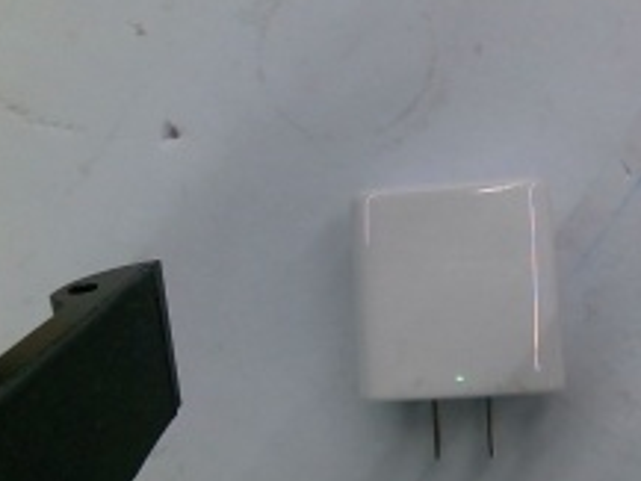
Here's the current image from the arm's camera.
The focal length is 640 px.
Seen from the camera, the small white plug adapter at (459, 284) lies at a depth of 14 cm.
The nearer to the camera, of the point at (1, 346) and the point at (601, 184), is the point at (601, 184).
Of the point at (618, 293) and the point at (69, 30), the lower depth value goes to the point at (618, 293).
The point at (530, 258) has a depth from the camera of 14 cm.
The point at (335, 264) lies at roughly 18 cm from the camera.
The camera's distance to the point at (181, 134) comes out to 19 cm.
